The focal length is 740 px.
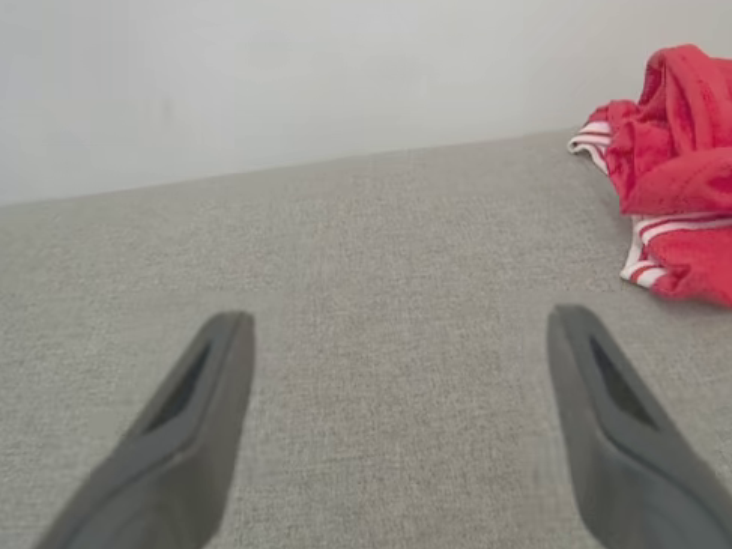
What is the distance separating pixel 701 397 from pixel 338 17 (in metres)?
0.405

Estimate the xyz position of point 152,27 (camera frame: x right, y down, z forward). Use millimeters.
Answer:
(-154, -180, 546)

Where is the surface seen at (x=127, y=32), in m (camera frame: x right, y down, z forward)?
(-0.173, -0.176, 0.547)

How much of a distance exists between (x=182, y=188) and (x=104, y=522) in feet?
1.223

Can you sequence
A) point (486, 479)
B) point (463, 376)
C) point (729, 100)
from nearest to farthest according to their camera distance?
point (486, 479) → point (463, 376) → point (729, 100)

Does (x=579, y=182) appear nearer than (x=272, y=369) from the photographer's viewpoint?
No

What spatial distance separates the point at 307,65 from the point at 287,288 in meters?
0.297

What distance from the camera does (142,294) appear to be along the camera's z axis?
1.073 feet

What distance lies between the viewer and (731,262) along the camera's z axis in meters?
0.266

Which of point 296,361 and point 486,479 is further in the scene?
point 296,361

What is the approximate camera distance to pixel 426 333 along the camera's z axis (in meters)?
0.279

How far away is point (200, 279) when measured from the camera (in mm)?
332

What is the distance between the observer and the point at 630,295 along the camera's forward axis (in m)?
0.282

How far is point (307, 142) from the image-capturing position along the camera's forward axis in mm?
596

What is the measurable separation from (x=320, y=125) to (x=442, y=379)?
37.1 cm

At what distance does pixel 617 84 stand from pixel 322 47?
0.234 meters

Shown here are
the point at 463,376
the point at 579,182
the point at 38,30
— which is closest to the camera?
the point at 463,376

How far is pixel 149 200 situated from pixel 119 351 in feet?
0.490

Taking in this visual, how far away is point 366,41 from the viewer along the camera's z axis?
1.811 feet

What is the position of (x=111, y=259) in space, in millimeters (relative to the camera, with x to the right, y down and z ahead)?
(-119, -7, 359)

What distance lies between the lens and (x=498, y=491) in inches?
8.60

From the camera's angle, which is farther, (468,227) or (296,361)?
(468,227)

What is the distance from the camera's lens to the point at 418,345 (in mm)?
274
